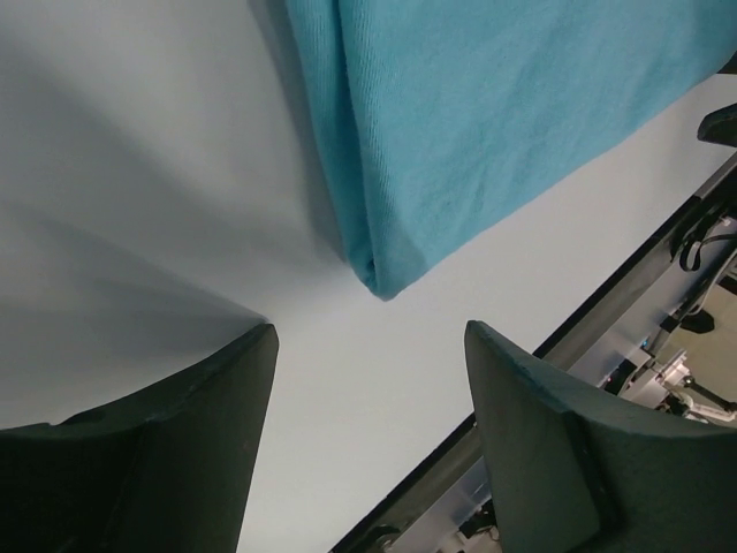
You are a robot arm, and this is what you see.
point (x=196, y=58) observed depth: 8 centimeters.
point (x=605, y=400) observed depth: 8 centimeters.
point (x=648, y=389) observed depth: 101 centimeters.
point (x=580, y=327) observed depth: 43 centimeters.
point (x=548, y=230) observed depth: 25 centimeters.
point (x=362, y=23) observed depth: 9 centimeters.
